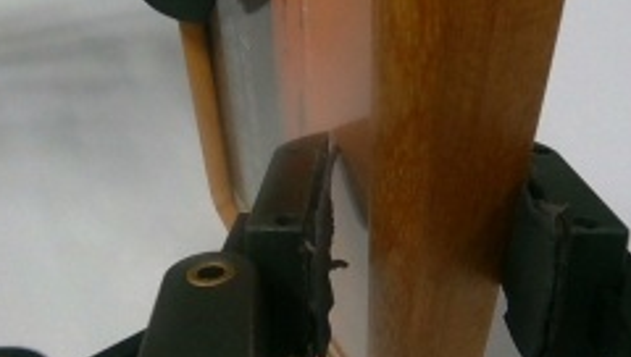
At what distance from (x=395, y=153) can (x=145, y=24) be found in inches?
10.97

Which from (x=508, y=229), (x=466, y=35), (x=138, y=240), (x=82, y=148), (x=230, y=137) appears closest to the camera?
(x=466, y=35)

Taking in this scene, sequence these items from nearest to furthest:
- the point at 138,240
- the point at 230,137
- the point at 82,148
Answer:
the point at 230,137 → the point at 138,240 → the point at 82,148

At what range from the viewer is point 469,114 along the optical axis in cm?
7.1

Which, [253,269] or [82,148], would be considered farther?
[82,148]

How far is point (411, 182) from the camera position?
75mm

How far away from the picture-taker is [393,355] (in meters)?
0.092

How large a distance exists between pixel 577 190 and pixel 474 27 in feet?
0.107

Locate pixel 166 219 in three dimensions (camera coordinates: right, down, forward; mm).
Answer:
(-59, 16, 236)

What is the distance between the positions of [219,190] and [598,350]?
15.8cm

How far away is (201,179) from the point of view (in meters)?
0.247

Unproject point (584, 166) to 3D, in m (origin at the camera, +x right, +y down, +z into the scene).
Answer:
(0.112, -0.005, 0.230)

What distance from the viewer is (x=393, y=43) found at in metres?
0.066

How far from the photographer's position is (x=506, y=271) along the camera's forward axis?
8.8 cm

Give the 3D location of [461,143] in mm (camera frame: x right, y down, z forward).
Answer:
(19, -5, 73)

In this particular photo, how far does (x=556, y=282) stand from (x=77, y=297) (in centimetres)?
18.9

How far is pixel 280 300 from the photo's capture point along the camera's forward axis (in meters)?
0.078

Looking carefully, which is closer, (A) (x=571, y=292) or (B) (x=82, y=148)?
(A) (x=571, y=292)

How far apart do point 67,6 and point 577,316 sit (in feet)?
1.109

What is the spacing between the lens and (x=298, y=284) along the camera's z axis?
77 mm

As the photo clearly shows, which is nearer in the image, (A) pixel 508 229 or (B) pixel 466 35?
(B) pixel 466 35

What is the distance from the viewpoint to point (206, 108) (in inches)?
7.73

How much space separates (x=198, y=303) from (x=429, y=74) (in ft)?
0.124
